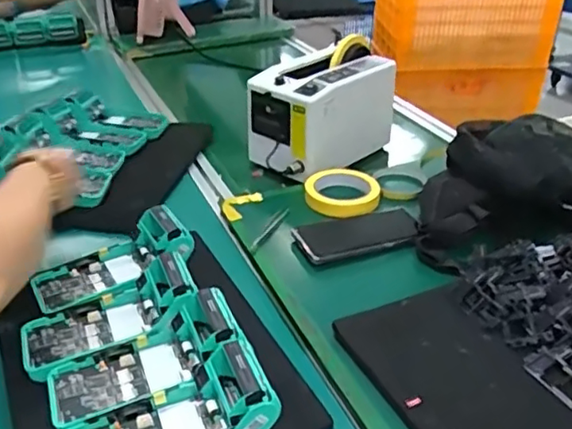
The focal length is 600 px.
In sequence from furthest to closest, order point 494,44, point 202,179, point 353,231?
point 494,44 > point 202,179 > point 353,231

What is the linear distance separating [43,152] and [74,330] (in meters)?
0.203

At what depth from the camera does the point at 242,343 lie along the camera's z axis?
20.14 inches

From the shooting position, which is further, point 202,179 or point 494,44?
point 494,44

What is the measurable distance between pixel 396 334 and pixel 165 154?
1.836 feet

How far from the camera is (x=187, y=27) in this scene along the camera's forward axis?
1.755 metres

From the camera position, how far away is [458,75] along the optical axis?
2.741 meters

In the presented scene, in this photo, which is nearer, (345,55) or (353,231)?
(353,231)

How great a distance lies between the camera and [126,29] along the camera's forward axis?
5.681ft

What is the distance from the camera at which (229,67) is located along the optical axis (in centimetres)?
171.5

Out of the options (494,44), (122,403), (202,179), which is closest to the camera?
(122,403)

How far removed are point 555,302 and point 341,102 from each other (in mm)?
450

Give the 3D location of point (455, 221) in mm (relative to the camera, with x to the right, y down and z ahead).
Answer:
(203, 8, 718)

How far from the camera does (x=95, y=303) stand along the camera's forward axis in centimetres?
63.4

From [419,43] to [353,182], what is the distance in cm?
203.0

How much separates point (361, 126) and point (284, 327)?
0.457 meters

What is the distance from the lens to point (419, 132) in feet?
4.118

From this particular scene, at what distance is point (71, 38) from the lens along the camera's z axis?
166.5cm

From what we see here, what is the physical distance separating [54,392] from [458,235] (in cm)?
47.1

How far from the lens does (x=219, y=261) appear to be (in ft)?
2.407

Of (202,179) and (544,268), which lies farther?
(202,179)

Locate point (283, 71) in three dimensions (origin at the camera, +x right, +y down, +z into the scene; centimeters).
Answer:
(-0.4, -22.9, 95.7)

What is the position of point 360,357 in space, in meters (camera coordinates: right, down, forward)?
(0.071, 0.137, 0.571)
